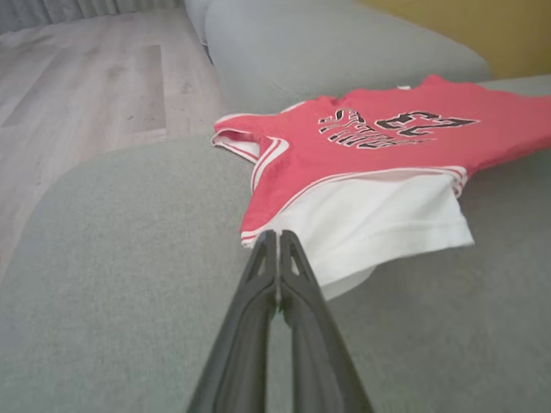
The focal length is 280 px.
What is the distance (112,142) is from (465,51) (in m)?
1.172

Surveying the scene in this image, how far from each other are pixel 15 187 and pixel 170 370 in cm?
110.3

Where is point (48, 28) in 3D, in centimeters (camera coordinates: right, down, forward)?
(-210.6, -165.3, 255.5)

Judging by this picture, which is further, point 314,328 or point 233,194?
point 233,194

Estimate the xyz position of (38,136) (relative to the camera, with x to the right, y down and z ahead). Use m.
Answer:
(-0.978, -0.288, 1.137)

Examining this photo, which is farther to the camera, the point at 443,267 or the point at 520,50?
the point at 520,50

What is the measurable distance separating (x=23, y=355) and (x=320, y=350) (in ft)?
0.797

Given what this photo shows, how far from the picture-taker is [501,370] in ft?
0.539

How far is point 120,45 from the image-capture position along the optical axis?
6.633 feet

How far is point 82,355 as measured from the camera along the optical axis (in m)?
0.184

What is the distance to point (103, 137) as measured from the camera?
1.115 m

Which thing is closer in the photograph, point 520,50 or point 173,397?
point 173,397

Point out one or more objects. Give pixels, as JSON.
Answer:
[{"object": "garment", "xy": [398, 149]}]

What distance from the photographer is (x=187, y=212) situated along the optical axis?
0.887 feet

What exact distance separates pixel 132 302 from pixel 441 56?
76.5 centimetres

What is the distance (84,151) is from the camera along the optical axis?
3.424 ft

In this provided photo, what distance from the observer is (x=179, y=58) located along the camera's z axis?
1753 mm

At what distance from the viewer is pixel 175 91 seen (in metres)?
1.399
